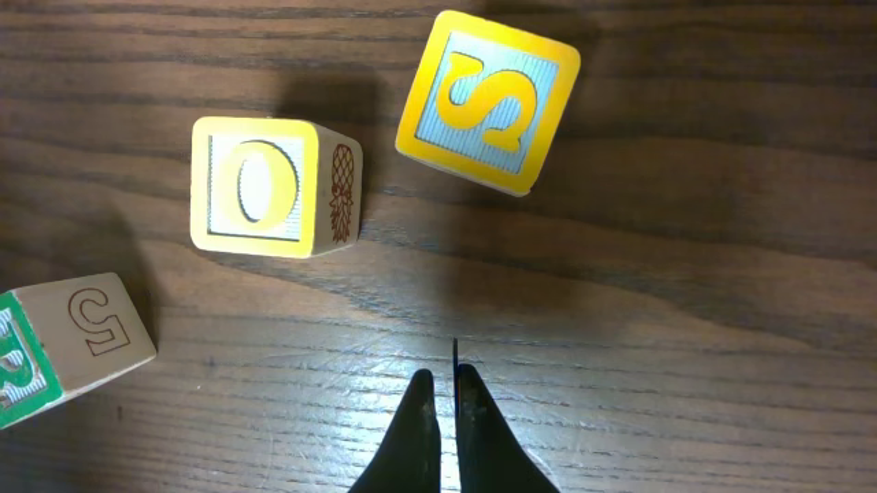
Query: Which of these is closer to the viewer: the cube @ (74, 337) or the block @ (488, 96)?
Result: The block.
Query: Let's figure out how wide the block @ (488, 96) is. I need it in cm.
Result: 2.9 centimeters.
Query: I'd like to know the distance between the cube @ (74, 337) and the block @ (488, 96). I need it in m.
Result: 0.122 meters.
